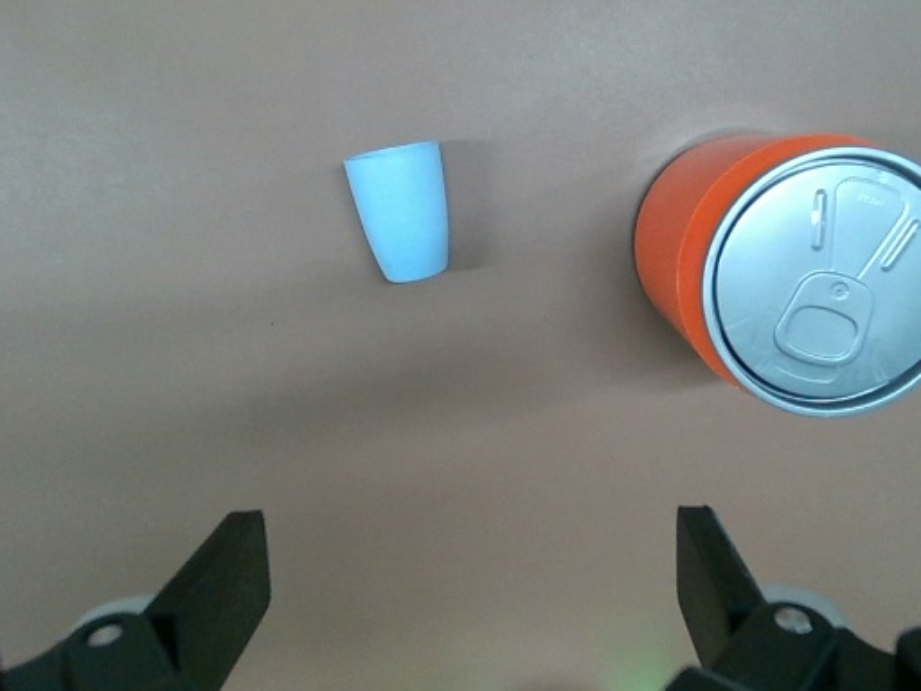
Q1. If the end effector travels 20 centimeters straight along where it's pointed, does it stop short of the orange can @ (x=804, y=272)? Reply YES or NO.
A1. YES

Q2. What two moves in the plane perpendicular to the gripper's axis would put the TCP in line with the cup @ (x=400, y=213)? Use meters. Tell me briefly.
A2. Move 0.080 meters left and 0.056 meters up.

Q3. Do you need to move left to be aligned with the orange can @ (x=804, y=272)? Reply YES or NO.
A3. NO

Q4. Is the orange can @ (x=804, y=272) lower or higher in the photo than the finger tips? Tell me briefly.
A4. The orange can @ (x=804, y=272) is higher in the photo.

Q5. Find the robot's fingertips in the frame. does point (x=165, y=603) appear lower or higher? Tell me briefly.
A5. In the frame, point (x=165, y=603) appears lower than the robot's fingertips.

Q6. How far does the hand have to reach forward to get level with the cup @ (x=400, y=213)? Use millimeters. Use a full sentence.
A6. The forward offset of the cup @ (x=400, y=213) from the gripper's fingertips along the gripper's axis is 399 millimeters.

